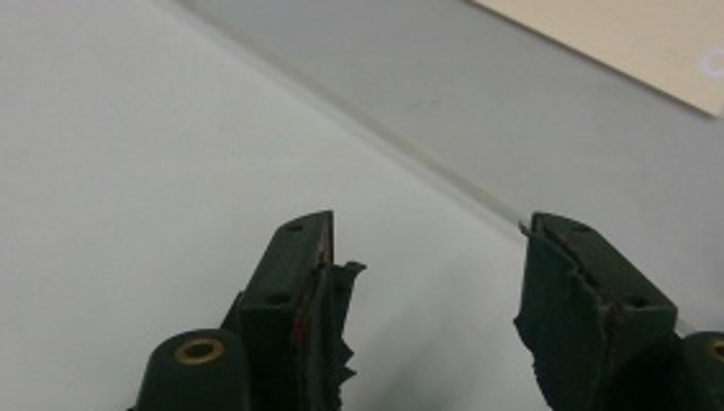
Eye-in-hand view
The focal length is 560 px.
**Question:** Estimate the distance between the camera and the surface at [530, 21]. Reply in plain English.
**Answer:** Roughly 22.7 centimetres from the viewpoint.

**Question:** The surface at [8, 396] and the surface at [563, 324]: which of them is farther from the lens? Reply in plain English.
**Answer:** The surface at [8, 396], it's more distant.

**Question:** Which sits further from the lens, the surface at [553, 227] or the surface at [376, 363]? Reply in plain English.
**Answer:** The surface at [376, 363].

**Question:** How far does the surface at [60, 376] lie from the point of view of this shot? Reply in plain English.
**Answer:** Depth: 13.0 centimetres.

